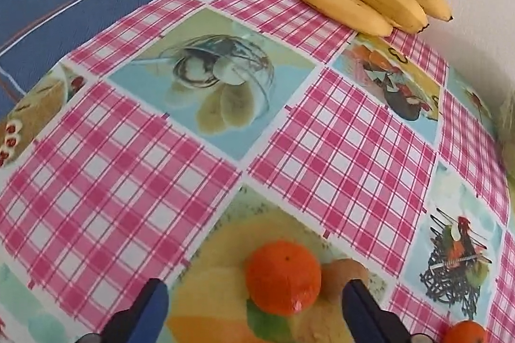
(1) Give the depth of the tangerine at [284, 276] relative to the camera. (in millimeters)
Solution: 129 millimeters
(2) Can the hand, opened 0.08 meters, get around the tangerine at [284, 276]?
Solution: Yes
